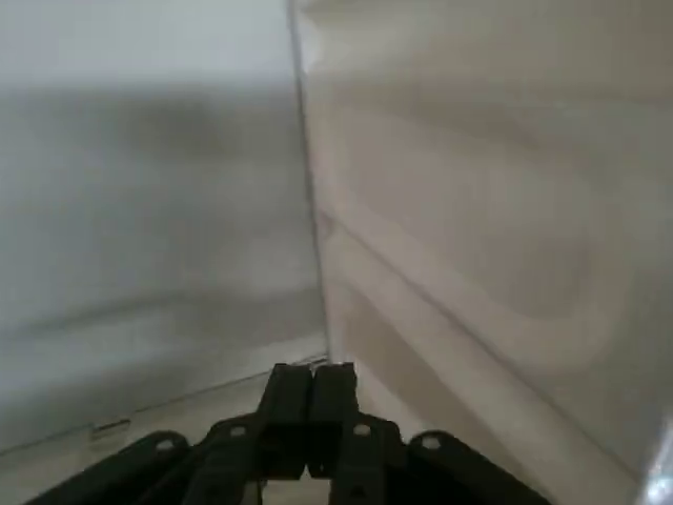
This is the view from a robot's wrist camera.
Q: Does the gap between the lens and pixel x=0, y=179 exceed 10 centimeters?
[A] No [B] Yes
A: [B]
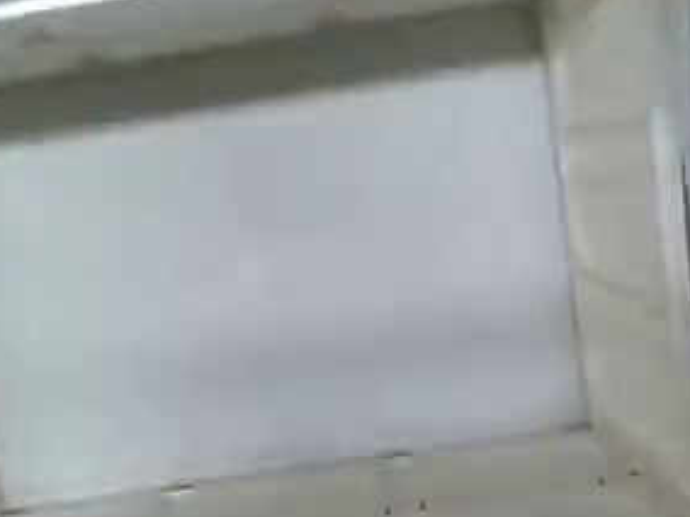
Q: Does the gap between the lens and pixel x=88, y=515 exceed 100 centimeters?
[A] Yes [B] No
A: [B]
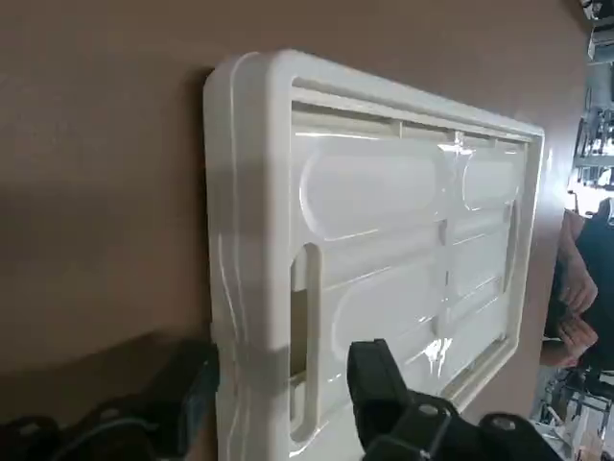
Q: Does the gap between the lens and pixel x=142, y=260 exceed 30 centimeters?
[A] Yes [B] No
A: [B]
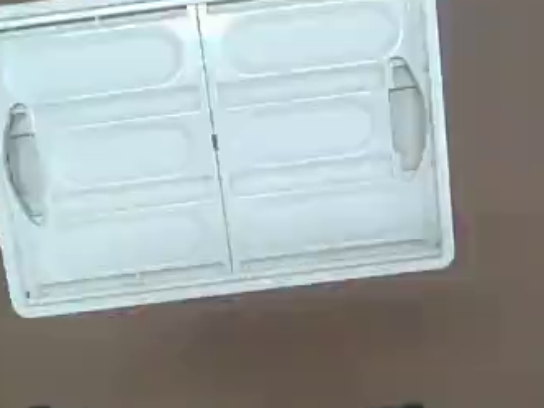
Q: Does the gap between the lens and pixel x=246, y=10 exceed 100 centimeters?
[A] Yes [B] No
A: [B]
